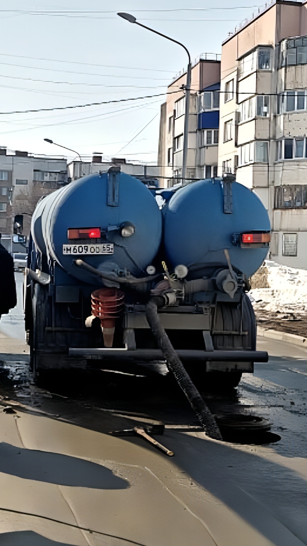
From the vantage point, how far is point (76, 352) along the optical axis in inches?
323

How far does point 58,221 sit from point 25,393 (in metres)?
2.25

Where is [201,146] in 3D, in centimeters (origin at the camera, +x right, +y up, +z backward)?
(381, 995, -5984)

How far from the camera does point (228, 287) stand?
8.57 m

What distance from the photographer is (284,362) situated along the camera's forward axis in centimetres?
1252

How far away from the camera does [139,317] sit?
8293mm

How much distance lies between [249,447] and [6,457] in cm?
217

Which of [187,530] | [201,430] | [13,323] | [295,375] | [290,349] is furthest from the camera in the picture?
[13,323]

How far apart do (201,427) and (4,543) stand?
3.42 metres

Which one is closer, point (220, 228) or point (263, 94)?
point (220, 228)

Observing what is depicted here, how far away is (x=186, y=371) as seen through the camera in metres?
9.68

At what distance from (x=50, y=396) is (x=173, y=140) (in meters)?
57.0

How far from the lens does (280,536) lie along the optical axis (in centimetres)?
487

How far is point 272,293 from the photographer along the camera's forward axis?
28552mm

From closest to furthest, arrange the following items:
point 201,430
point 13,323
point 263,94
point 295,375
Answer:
point 201,430, point 295,375, point 13,323, point 263,94

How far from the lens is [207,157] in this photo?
59.5 metres

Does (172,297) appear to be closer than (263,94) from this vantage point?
Yes

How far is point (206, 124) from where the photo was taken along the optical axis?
58.5 metres

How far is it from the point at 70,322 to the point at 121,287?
2.86 feet

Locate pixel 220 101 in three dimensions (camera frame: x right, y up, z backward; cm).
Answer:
(456, 1164, -5153)

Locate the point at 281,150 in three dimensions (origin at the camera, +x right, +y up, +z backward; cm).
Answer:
(727, 701, -4340)

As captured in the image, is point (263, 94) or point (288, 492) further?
point (263, 94)

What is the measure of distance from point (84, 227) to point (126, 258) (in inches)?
23.1
